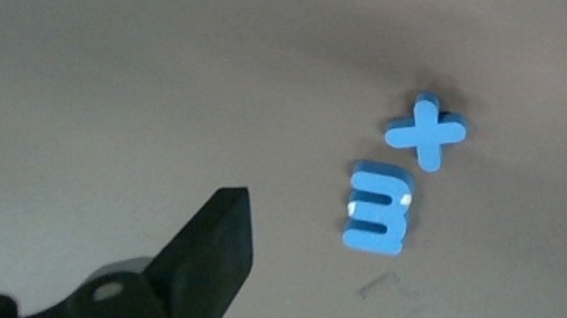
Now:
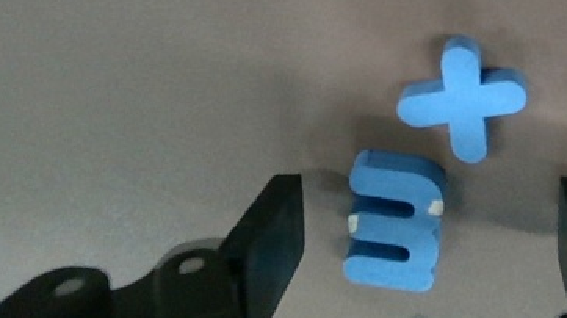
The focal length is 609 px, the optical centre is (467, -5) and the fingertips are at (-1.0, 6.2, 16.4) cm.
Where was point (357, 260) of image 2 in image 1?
[353, 233]
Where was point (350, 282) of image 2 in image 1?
[346, 248]
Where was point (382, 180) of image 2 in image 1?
[372, 180]
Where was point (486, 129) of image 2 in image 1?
[441, 151]
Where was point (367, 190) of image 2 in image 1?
[362, 186]
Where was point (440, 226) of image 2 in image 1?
[408, 212]
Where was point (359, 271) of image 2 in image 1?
[353, 240]
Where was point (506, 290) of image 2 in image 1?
[450, 256]
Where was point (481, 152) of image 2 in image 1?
[437, 165]
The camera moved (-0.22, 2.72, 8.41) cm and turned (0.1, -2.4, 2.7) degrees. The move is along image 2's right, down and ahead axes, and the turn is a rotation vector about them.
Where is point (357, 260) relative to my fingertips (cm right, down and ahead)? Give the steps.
In image 1: (353, 233)
Lens distortion: small
Corrected for the turn = (353, 233) rotated by (-0.1, 2.4, -2.7) degrees = (390, 237)
Shift in x = 390 - 357 = 33 px
Pixels from centre = 390 - 467 = -77 px
Depth = (focal length * move right - pixels from centre * move ahead) / shift = (609 * (-0.22) - (-77) * 8.41) / 33 = (-133.98 - (-647.57)) / 33 = 513.59 / 33 = 15.6 cm
Right of the camera = (x - centre x) * depth / focal length = (357 - 467) * 15.6 / 609 = -2.8 cm
Down from the camera = (y - centre y) * depth / focal length = (260 - (-5)) * 15.6 / 609 = 6.8 cm
From the fingertips = (right, down, depth) - fingertips = (-2.8, 6.8, 15.6) - (-1.0, 6.2, 16.4) = (-1.8, 0.6, -0.8) cm
Between the fingers? yes
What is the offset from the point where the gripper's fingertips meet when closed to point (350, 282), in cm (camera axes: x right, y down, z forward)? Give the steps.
In image 1: (346, 248)
Lens distortion: small
Corrected for the turn = (346, 248) rotated by (-0.1, 2.4, -2.7) degrees = (384, 252)
Shift in x = 384 - 350 = 34 px
Pixels from centre = 384 - 467 = -83 px
Depth = (focal length * move right - pixels from centre * move ahead) / shift = (609 * (-0.22) - (-83) * 8.41) / 34 = (-133.98 - (-698.03)) / 34 = 564.05 / 34 = 16.6 cm
Right of the camera = (x - centre x) * depth / focal length = (350 - 467) * 16.6 / 609 = -3.2 cm
Down from the camera = (y - centre y) * depth / focal length = (282 - (-5)) * 16.6 / 609 = 7.8 cm
From the fingertips = (right, down, depth) - fingertips = (-3.2, 7.8, 16.6) - (-1.0, 6.2, 16.4) = (-2.2, 1.6, 0.2) cm
Between the fingers? maybe
